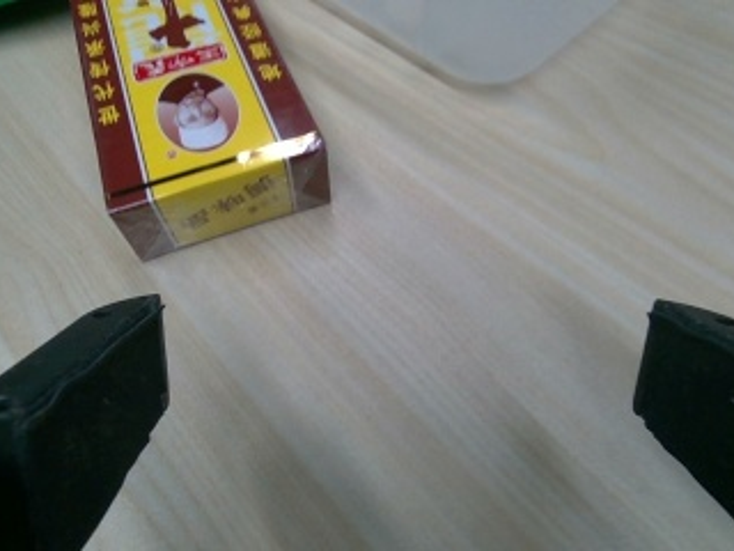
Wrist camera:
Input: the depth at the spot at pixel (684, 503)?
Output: Its depth is about 0.113 m.
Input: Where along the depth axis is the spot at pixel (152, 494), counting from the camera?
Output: I'd say 0.112 m.
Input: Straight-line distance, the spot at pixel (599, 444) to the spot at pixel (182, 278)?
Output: I'd say 0.116 m.
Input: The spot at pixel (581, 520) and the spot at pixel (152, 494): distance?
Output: 0.097 m
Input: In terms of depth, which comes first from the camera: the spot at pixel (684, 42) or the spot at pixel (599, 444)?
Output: The spot at pixel (599, 444), I think.
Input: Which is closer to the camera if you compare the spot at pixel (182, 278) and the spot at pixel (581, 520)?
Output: Closer: the spot at pixel (581, 520)
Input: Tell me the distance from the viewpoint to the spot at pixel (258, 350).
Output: Estimated at 0.130 m.
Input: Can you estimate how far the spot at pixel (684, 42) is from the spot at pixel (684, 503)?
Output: ~0.166 m
